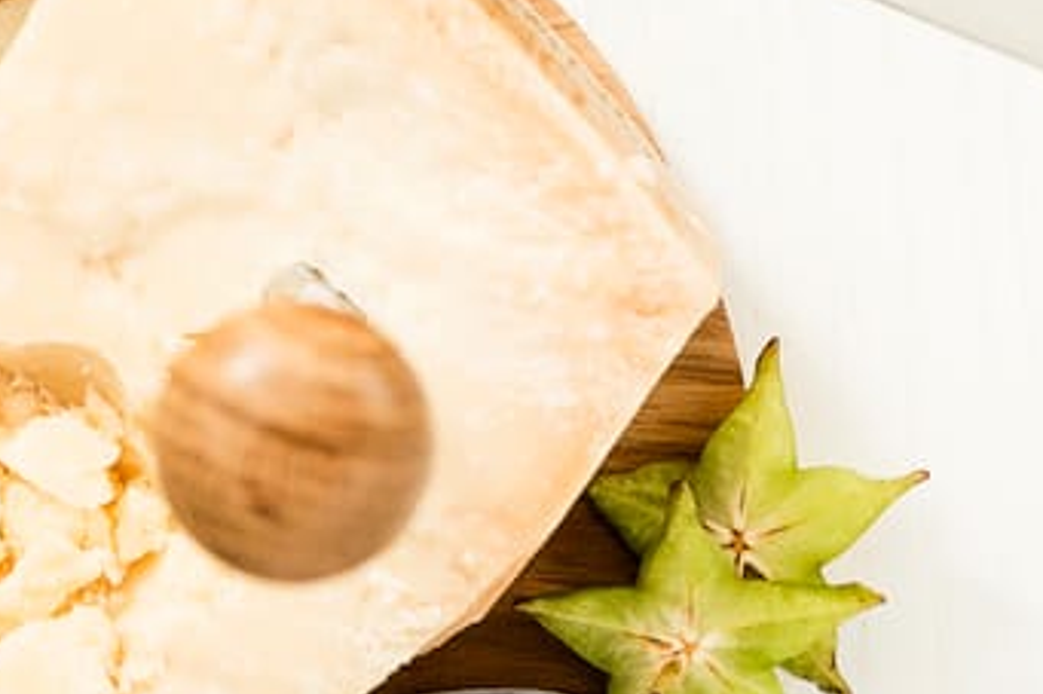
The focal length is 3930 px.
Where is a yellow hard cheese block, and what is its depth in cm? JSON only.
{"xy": [148, 236], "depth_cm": 65.1}
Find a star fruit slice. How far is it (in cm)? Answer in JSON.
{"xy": [698, 640], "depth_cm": 65.4}
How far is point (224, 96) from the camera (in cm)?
64.5
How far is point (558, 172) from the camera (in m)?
0.63
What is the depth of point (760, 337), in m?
0.70
